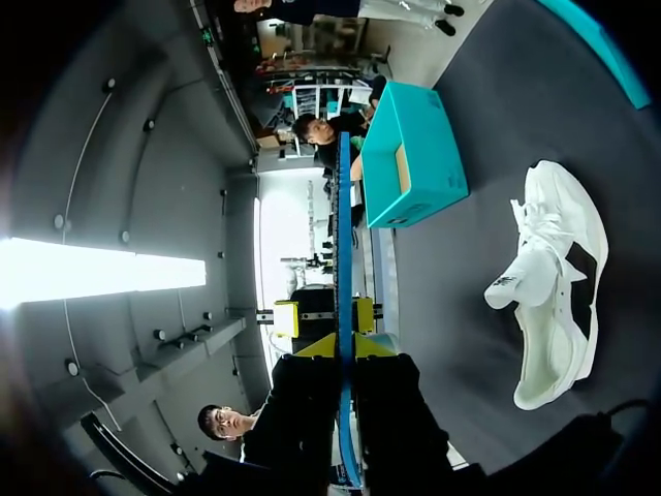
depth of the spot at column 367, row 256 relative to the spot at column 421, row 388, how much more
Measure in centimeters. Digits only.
79
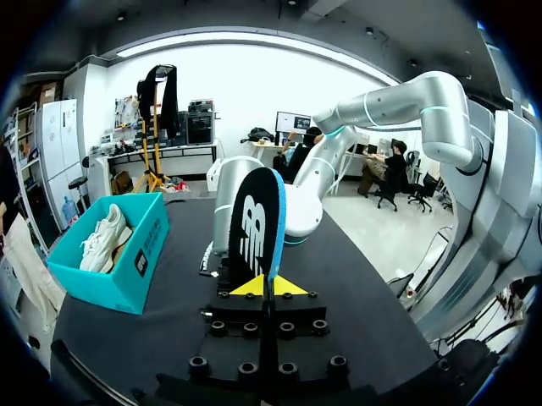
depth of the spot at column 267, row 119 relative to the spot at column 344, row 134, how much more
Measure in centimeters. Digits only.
219
